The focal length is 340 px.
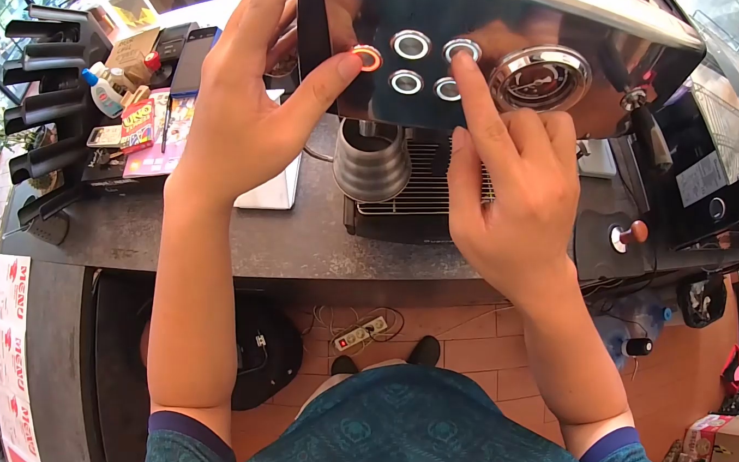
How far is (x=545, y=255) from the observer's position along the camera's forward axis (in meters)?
0.186

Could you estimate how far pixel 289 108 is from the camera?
17.4 centimetres

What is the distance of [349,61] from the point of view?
0.579ft

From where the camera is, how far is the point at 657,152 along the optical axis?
16.0 centimetres

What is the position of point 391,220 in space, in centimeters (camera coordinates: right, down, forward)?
(3.1, -1.5, 48.4)

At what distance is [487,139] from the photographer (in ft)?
0.543

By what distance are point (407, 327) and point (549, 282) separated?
1201 mm

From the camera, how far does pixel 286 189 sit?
55.8 centimetres

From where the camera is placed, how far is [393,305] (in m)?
1.360

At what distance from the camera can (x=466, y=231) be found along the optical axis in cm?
19.9

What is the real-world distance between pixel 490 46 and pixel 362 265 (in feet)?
1.445

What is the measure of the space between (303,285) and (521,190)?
125.7 cm

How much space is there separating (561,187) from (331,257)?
0.451 meters

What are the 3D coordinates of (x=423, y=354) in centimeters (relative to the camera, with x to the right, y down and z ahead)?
(22.4, 51.2, 131.4)

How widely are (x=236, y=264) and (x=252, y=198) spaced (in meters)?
0.123

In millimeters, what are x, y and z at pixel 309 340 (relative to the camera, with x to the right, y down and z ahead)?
(-248, 450, 1319)

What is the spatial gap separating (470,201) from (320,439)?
0.224 metres

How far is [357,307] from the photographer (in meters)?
1.369
